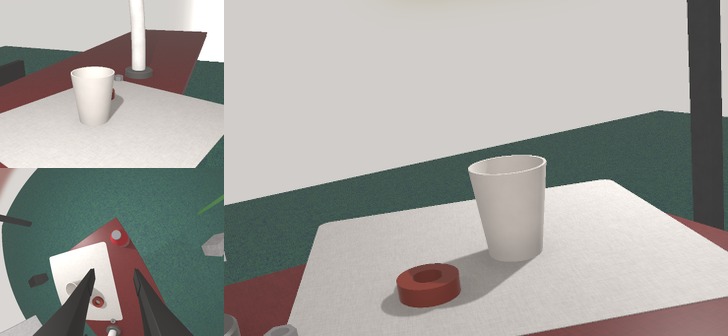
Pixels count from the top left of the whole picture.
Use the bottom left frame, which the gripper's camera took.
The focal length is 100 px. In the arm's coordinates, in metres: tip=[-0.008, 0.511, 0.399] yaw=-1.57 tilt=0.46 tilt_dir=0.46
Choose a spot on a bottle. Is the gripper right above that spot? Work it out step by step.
Bottle: at (118, 236)
Where the gripper would land: (130, 256)
Offset right in the picture: about -0.029 m
Offset up in the picture: about 0.075 m
Picture right, in the arm's axes = (cos(yaw), sin(yaw)) = (cos(-1.57), sin(-1.57)) = (0.001, -1.000)
Picture up, in the arm's axes = (-sin(yaw), cos(yaw)) = (1.000, 0.001)
Move = offset right * picture right + offset up * picture up = -0.029 * (0.001, -1.000) + 0.075 * (1.000, 0.001) = (0.075, 0.029) m
New position = tip + move = (-0.008, 0.511) + (0.075, 0.029) = (0.067, 0.540) m
Distance to move = sqrt(0.075^2 + 0.029^2) = 0.080 m
Lined up (within 0.02 m)? 0.080 >= 0.02, so no
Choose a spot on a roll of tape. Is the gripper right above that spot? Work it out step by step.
Roll of tape: at (99, 300)
Where the gripper would land: (130, 256)
Offset right in the picture: about -0.154 m
Offset up in the picture: about -0.236 m
Picture right, in the arm's axes = (cos(yaw), sin(yaw)) = (cos(-1.57), sin(-1.57)) = (0.001, -1.000)
Picture up, in the arm's axes = (-sin(yaw), cos(yaw)) = (1.000, 0.001)
Move = offset right * picture right + offset up * picture up = -0.154 * (0.001, -1.000) + (-0.236) * (1.000, 0.001) = (-0.236, 0.154) m
New position = tip + move = (-0.008, 0.511) + (-0.236, 0.154) = (-0.244, 0.665) m
Distance to move = sqrt((-0.236)^2 + 0.154^2) = 0.282 m
Lined up (within 0.02 m)? 0.282 >= 0.02, so no
